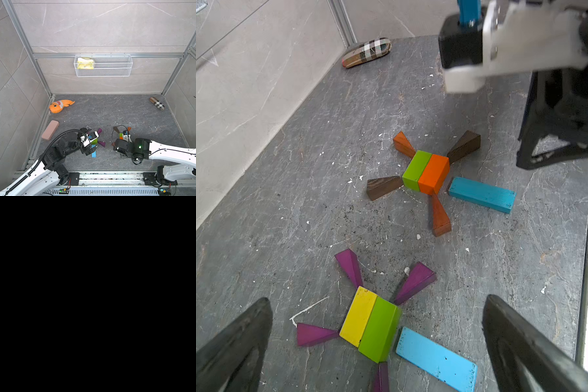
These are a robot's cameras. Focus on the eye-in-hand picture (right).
the light-blue bar at <437, 360> depth (from camera): 255 millimetres.
the surface at <245, 361> depth (from camera): 78 millimetres.
the surface at <525, 163> depth (from camera): 218 millimetres.
the green brick at <379, 333> depth (from camera): 268 millimetres.
the yellow brick at <358, 317> depth (from camera): 282 millimetres.
the surface at <400, 270> depth (from camera): 327 millimetres.
distance camera to the surface at <482, 230>: 327 millimetres.
the surface at <243, 148> depth from viewpoint: 561 millimetres.
